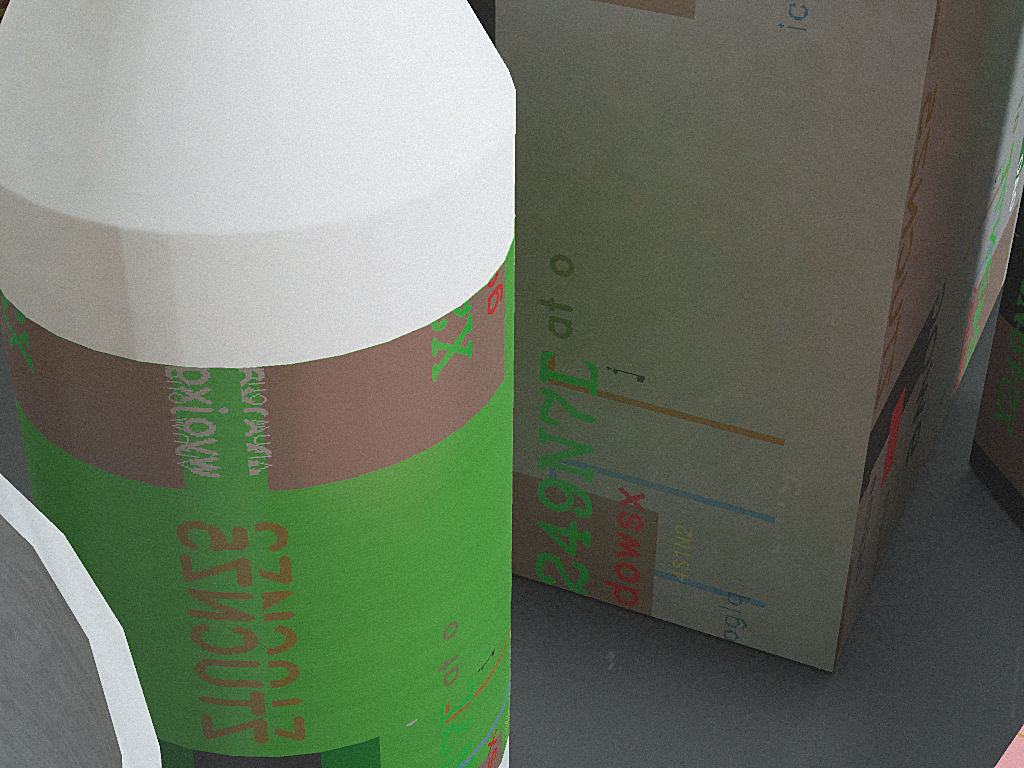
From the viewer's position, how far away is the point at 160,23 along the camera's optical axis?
170 mm

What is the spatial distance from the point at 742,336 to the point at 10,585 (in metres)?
0.121

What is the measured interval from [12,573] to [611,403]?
0.401ft

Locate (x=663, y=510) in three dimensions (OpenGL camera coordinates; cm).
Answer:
(2.4, -2.0, -27.8)

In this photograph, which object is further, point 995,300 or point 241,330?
point 995,300

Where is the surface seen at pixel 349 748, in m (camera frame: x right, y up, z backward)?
(-0.020, -0.045, -0.216)

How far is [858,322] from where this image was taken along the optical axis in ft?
0.803

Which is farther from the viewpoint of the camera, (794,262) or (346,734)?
(794,262)

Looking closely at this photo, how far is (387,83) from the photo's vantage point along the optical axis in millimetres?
176

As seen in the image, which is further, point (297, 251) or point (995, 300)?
point (995, 300)

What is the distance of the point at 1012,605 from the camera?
0.296m

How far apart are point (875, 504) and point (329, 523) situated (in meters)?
0.114

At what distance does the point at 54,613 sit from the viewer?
160 millimetres

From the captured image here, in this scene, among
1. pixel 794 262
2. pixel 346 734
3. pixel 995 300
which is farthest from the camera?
pixel 995 300

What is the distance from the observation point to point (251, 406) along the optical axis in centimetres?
18.4

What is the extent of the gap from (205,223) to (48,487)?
4.9 centimetres

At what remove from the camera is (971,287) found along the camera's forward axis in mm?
326

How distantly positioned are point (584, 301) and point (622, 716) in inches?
2.58

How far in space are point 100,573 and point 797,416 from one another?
106 millimetres

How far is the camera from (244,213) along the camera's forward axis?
172 millimetres

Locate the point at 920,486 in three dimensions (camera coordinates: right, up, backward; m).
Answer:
(0.075, -0.019, -0.322)

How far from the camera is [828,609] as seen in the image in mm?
275

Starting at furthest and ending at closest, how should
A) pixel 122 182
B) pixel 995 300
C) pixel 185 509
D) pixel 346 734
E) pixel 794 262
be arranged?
1. pixel 995 300
2. pixel 794 262
3. pixel 346 734
4. pixel 185 509
5. pixel 122 182
